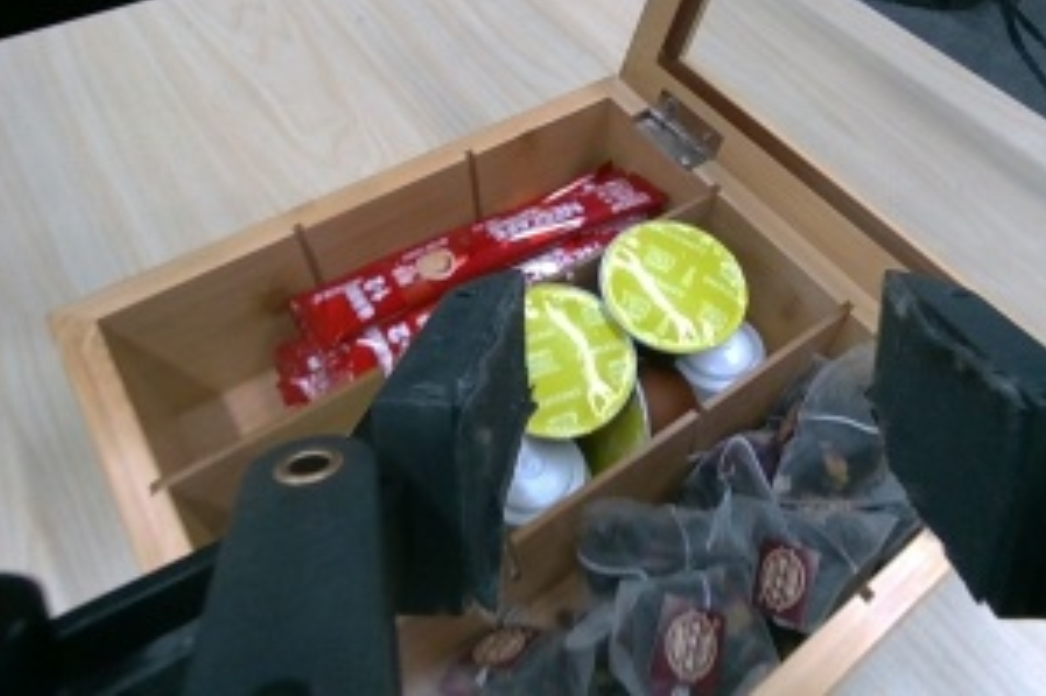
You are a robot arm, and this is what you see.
How far is the pods at x=673, y=288 away from the tea bags at x=736, y=540? Use millimetres. Leave out the unit.

86

Is the pods at x=673, y=288 more than 40mm in width?

Yes.

What's the depth of the pods at x=673, y=288 in this frame? Use millimetres. Leave out the unit.

266

